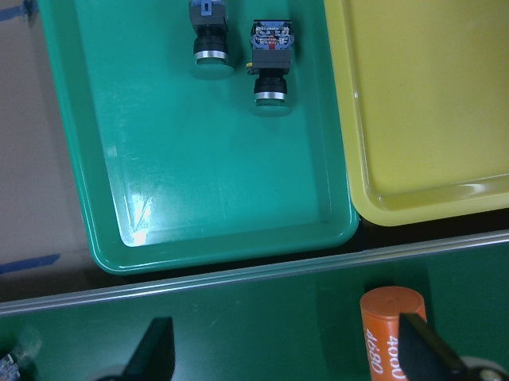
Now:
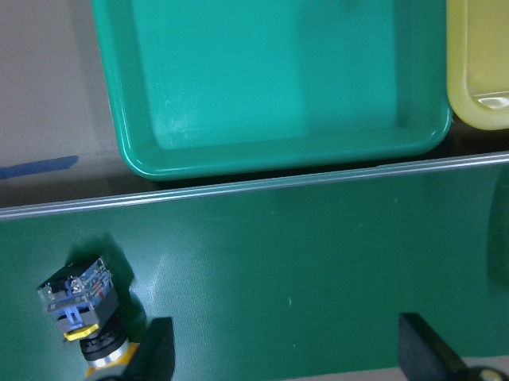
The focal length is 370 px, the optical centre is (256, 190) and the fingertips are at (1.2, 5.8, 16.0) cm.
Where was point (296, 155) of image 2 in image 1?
[233, 250]
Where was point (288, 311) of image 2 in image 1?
out of view
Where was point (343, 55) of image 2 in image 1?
[272, 166]
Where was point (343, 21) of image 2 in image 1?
[269, 139]
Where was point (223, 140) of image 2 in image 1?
[177, 237]
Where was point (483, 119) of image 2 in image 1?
[381, 217]
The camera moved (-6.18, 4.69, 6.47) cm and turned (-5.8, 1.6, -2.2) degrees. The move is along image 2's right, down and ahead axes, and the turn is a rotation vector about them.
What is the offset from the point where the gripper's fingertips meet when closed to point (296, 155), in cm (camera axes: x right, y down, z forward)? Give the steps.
Match in image 1: (233, 250)
Lens distortion: small
Corrected for the turn = (233, 250) rotated by (5.8, -1.6, 2.2) degrees = (221, 211)
Parallax in x = 221 - 296 = -75 px
Pixels from centre = 221 - 256 = -35 px
Depth = (focal length · move right - pixels from centre · move ahead) / parallax = (370 · (-6.18) - (-35) · 6.47) / (-75) = (-2286.6 - (-226.45)) / (-75) = -2060.15 / (-75) = 27.5 cm
Right of the camera = (x - centre x) · depth / focal length = (296 - 256) · 27.5 / 370 = 3.0 cm
Down from the camera = (y - centre y) · depth / focal length = (155 - 190) · 27.5 / 370 = -2.6 cm
From the fingertips = (right, down, depth) - fingertips = (3.0, -2.6, 27.5) - (1.2, 5.8, 16.0) = (1.8, -8.4, 11.5) cm
Between the fingers? no
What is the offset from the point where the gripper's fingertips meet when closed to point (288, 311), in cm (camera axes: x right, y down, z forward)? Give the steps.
Match in image 1: out of view, so can't triangulate
Depth ≈ 26.2 cm
Right of the camera = (x - centre x) · depth / focal length = (288 - 256) · 26.2 / 370 = 2.3 cm
Down from the camera = (y - centre y) · depth / focal length = (311 - 190) · 26.2 / 370 = 8.6 cm
From the fingertips = (right, down, depth) - fingertips = (2.3, 8.6, 26.2) - (1.2, 5.8, 16.0) = (1.1, 2.8, 10.2) cm
Between the fingers? no
